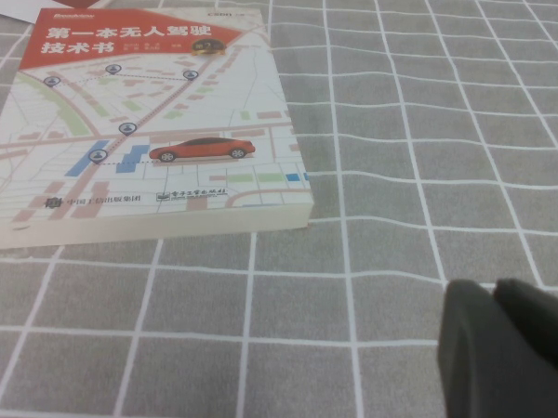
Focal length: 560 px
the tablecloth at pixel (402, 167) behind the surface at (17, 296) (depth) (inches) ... 2.9
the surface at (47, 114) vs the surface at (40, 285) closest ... surface at (40, 285)
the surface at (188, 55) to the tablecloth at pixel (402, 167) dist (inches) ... 6.4
